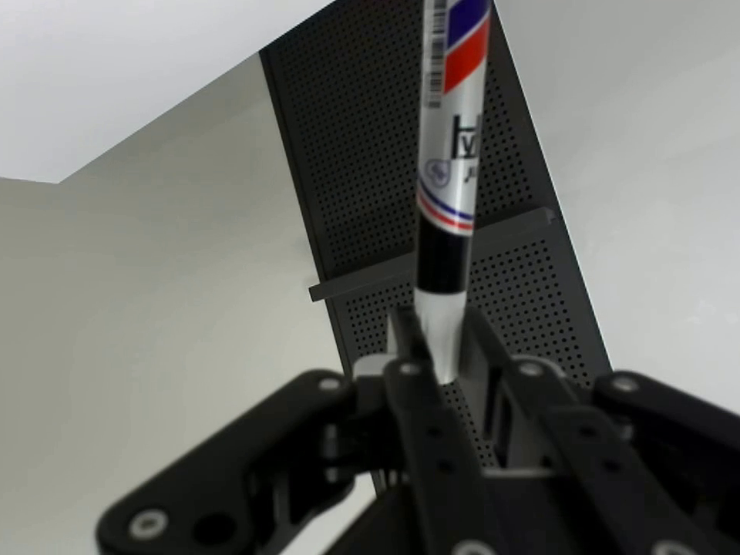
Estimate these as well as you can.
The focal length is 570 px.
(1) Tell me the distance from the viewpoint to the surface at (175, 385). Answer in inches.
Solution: Its depth is about 37.3 in.
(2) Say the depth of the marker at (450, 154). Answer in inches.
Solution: Roughly 5.7 in from the viewpoint.
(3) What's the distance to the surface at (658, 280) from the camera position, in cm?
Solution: Maybe 63.1 cm.
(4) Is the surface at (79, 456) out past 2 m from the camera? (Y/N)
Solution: N
